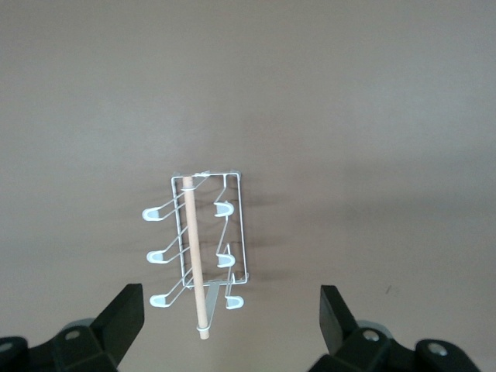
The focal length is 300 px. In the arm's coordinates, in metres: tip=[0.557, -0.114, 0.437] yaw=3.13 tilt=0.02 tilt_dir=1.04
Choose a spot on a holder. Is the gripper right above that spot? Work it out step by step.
Holder: at (232, 303)
Going straight down, the gripper lands at: (247, 198)
Gap right in the picture ≈ -0.022 m
Gap up in the picture ≈ -0.143 m
Picture right, in the arm's axes = (cos(yaw), sin(yaw)) = (cos(3.13), sin(3.13)) = (-1.000, 0.012)
Picture up, in the arm's axes = (-sin(yaw), cos(yaw)) = (-0.012, -1.000)
Move = gap right * picture right + gap up * picture up = -0.022 * (-1.000, 0.012) + (-0.143) * (-0.012, -1.000) = (0.024, 0.143) m
New position = tip + move = (0.557, -0.114) + (0.024, 0.143) = (0.581, 0.029) m
Length of the move = sqrt(0.024^2 + 0.143^2) = 0.145 m
Lined up (within 0.02 m)? 0.145 >= 0.02, so no
